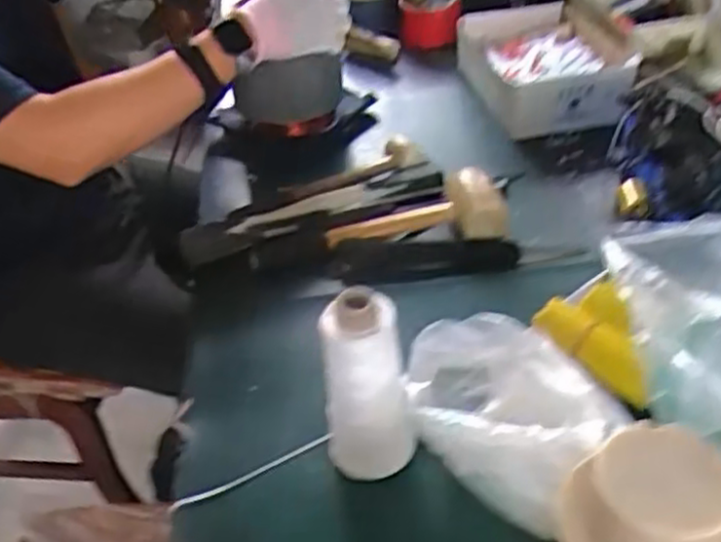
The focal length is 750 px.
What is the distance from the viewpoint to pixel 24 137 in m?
0.815

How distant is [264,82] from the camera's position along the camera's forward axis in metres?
0.949

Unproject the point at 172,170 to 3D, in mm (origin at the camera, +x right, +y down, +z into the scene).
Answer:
(-304, -164, 1219)

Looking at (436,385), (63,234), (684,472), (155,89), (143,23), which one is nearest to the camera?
(684,472)

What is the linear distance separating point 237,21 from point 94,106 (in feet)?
0.609

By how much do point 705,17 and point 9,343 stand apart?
1098 mm

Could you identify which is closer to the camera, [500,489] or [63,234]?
[500,489]

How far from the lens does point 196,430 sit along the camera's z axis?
2.238ft

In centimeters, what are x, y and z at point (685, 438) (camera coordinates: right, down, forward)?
(18.7, 9.6, 43.1)

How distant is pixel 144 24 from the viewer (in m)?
2.143

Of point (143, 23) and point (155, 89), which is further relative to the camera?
point (143, 23)

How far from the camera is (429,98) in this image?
3.487 ft

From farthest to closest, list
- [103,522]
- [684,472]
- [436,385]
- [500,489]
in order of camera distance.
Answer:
[103,522] → [436,385] → [500,489] → [684,472]

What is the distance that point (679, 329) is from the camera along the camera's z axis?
48.4 cm

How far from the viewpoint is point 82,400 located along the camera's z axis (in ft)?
3.838

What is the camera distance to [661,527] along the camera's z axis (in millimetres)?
411

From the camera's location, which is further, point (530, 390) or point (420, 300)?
point (420, 300)

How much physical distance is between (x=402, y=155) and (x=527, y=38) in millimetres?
285

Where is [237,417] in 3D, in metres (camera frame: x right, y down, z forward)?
(-0.113, 0.135, 0.691)

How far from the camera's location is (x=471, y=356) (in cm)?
63.8

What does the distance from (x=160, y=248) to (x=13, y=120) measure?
1.282 ft

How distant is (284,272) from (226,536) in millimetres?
307

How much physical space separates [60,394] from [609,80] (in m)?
0.904
